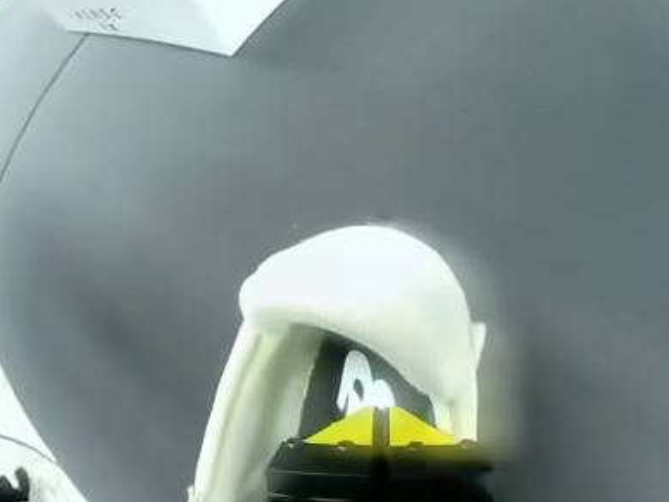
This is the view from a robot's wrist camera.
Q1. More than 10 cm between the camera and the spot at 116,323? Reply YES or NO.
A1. YES

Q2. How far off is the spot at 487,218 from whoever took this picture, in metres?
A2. 0.17 m

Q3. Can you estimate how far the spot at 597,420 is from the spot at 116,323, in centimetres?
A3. 29 cm

